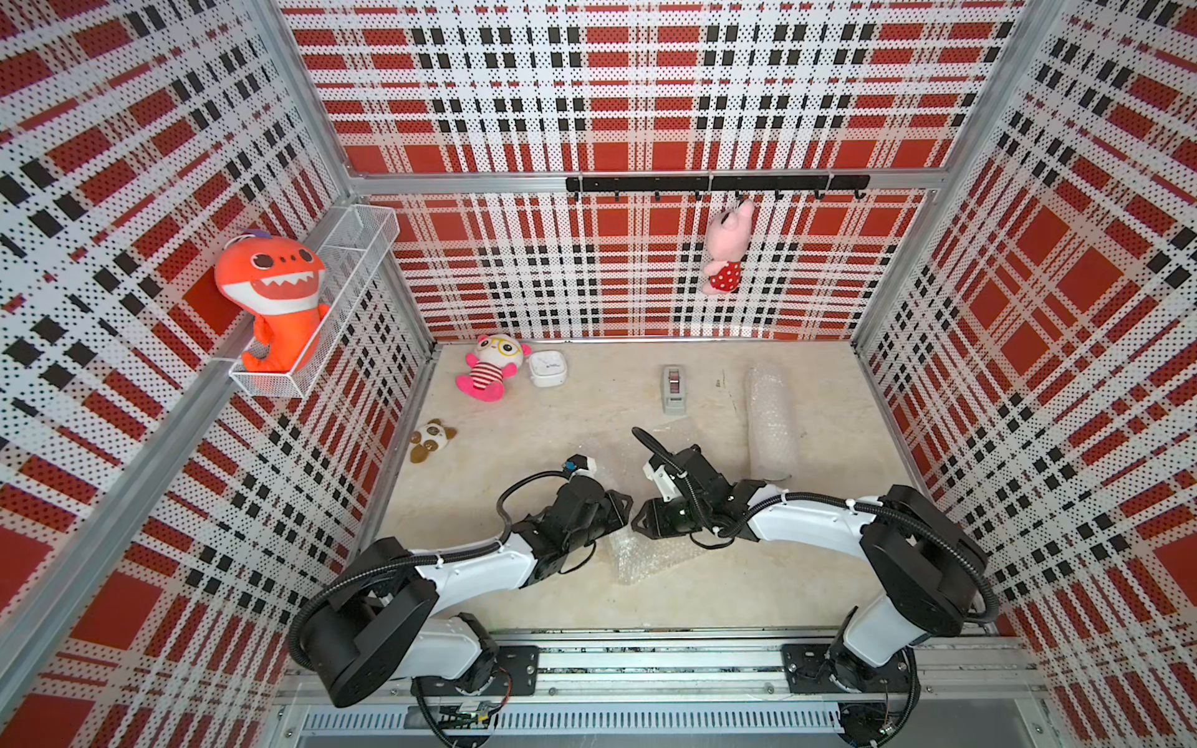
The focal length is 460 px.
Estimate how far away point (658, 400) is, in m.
1.115
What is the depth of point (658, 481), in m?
0.818
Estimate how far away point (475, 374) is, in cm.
109.2
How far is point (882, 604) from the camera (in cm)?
54.4
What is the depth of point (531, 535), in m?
0.661
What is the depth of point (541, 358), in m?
1.157
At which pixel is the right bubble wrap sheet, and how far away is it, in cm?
(772, 441), 93.6 cm
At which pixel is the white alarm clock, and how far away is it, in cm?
(548, 366), 114.1 cm
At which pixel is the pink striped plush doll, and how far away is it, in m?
(496, 358), 1.118 m
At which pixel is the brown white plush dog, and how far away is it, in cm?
(432, 436), 101.1 cm
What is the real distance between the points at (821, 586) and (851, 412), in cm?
43.2
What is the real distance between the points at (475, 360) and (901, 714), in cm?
105.2
